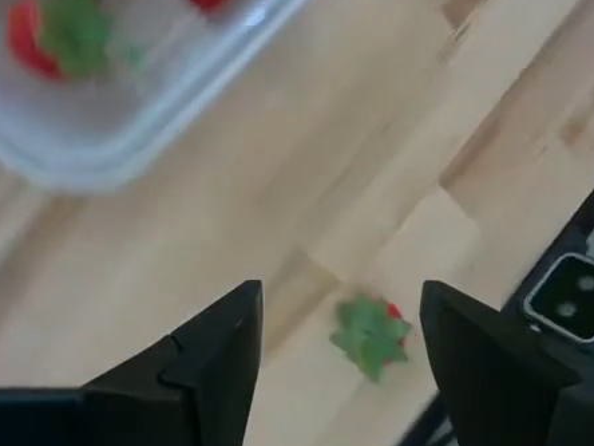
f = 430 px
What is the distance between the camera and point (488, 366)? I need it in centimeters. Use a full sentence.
The distance from the camera to point (488, 366) is 7.3cm.
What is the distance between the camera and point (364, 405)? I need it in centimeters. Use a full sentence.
The distance from the camera to point (364, 405) is 24.1cm.
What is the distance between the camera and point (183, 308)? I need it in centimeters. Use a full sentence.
The distance from the camera to point (183, 308) is 19.4cm.
